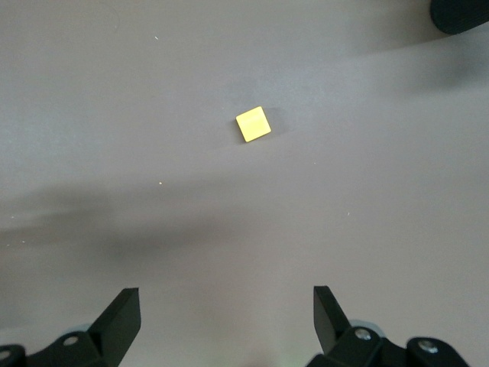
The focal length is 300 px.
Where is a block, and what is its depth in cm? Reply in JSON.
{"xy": [252, 121], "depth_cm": 53.5}
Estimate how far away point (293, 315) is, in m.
0.651
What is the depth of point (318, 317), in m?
0.144
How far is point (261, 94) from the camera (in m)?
0.564
